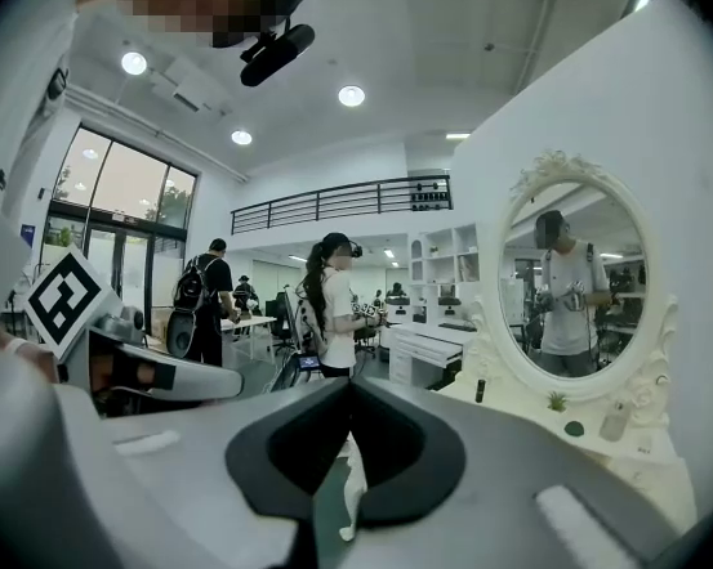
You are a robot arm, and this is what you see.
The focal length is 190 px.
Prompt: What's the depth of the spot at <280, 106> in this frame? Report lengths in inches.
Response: approx. 129.6 in

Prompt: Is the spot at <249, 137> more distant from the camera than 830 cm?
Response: no

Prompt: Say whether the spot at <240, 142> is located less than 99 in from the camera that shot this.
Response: no

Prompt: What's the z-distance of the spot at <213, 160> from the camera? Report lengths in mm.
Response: approx. 4113 mm

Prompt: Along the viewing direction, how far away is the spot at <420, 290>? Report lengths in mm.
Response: approx. 2526 mm

